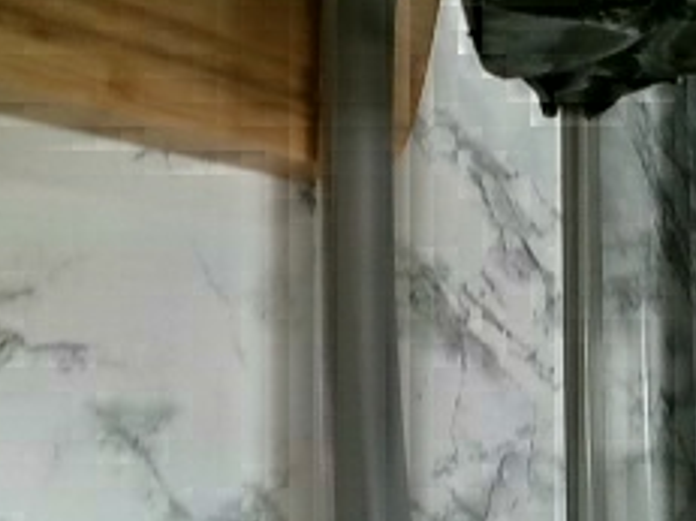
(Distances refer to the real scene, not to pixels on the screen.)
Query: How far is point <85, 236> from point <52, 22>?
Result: 1.8in
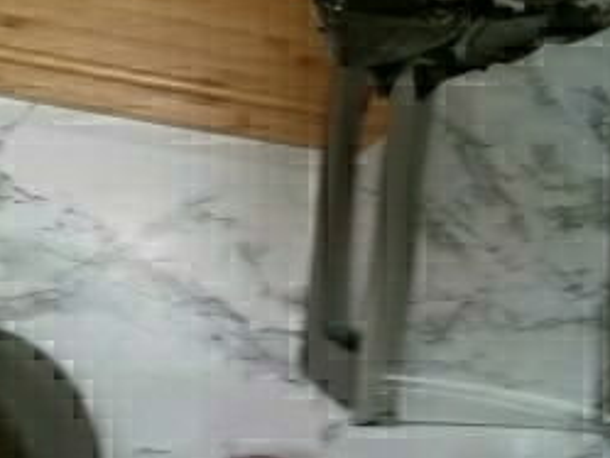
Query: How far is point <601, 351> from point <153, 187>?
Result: 10.5in
